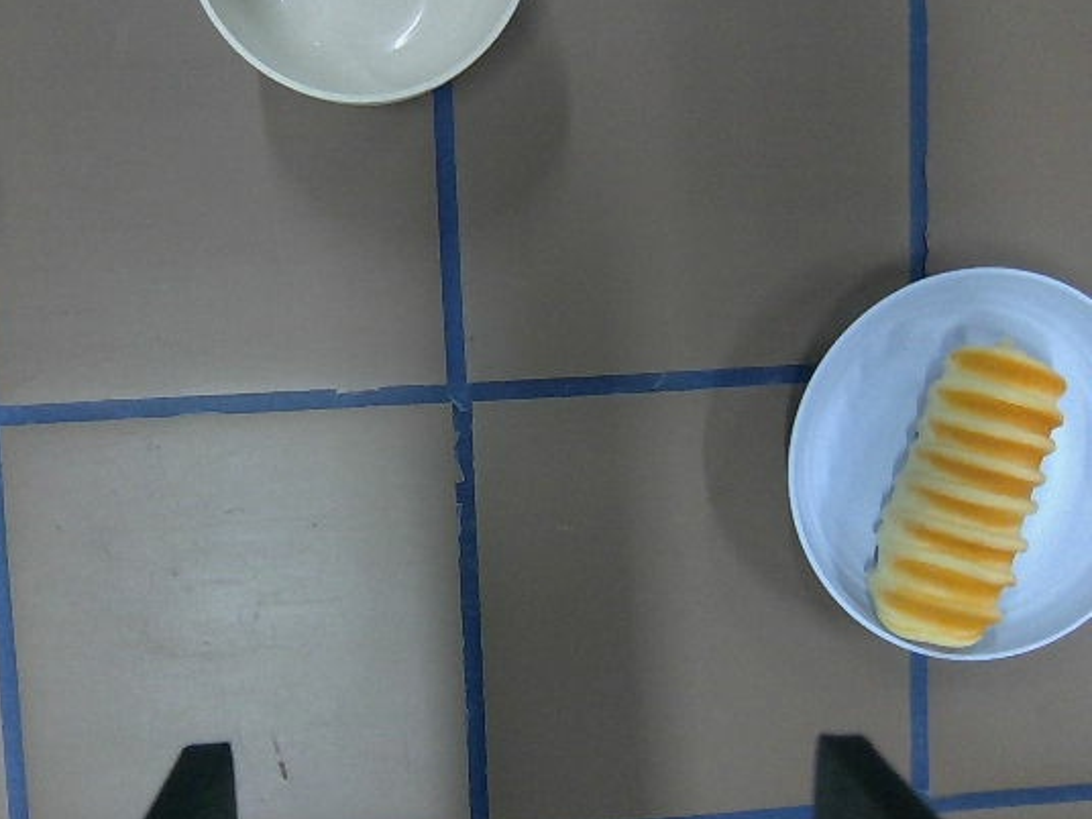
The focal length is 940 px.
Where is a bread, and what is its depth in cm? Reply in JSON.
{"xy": [968, 524], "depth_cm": 46.8}
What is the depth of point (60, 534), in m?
0.49
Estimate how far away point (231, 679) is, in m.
0.50
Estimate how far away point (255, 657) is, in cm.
50.0
